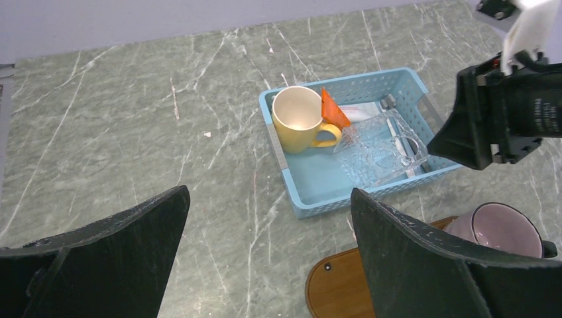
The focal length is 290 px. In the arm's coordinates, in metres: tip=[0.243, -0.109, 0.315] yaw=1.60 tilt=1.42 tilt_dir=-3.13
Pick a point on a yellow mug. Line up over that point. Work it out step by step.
Yellow mug: pixel (299, 124)
Going straight down, the gripper lands at: (252, 278)
Offset right in the image ≈ 0.057 m
Offset up in the image ≈ 0.218 m
Image right, in the arm's axes = (cos(yaw), sin(yaw)) = (cos(1.60), sin(1.60)) = (-0.029, 1.000)
Image up, in the arm's axes = (-sin(yaw), cos(yaw)) = (-1.000, -0.029)
Move = offset right * image right + offset up * image up = 0.057 * (-0.029, 1.000) + 0.218 * (-1.000, -0.029) = (-0.220, 0.051) m
Target = tip + move = (0.243, -0.109) + (-0.220, 0.051) = (0.023, -0.058) m
Length of the move = sqrt((-0.220)^2 + 0.051^2) = 0.226 m
Lined up to begin with (within 0.02 m)? 0.226 >= 0.02, so no
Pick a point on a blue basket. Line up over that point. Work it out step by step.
Blue basket: pixel (319, 185)
Going straight down, the gripper lands at: (252, 278)
Offset right in the image ≈ 0.102 m
Offset up in the image ≈ 0.151 m
Image right, in the arm's axes = (cos(yaw), sin(yaw)) = (cos(1.60), sin(1.60)) = (-0.029, 1.000)
Image up, in the arm's axes = (-sin(yaw), cos(yaw)) = (-1.000, -0.029)
Move = offset right * image right + offset up * image up = 0.102 * (-0.029, 1.000) + 0.151 * (-1.000, -0.029) = (-0.154, 0.098) m
Target = tip + move = (0.243, -0.109) + (-0.154, 0.098) = (0.089, -0.011) m
Length of the move = sqrt((-0.154)^2 + 0.098^2) = 0.183 m
Lined up to begin with (within 0.02 m)? 0.183 >= 0.02, so no
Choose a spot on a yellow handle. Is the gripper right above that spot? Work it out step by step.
Yellow handle: pixel (319, 144)
Going straight down, the gripper lands at: (252, 278)
Offset right in the image ≈ 0.096 m
Offset up in the image ≈ 0.206 m
Image right, in the arm's axes = (cos(yaw), sin(yaw)) = (cos(1.60), sin(1.60)) = (-0.029, 1.000)
Image up, in the arm's axes = (-sin(yaw), cos(yaw)) = (-1.000, -0.029)
Move = offset right * image right + offset up * image up = 0.096 * (-0.029, 1.000) + 0.206 * (-1.000, -0.029) = (-0.209, 0.090) m
Target = tip + move = (0.243, -0.109) + (-0.209, 0.090) = (0.034, -0.019) m
Length of the move = sqrt((-0.209)^2 + 0.090^2) = 0.228 m
Lined up (within 0.02 m)? 0.228 >= 0.02, so no
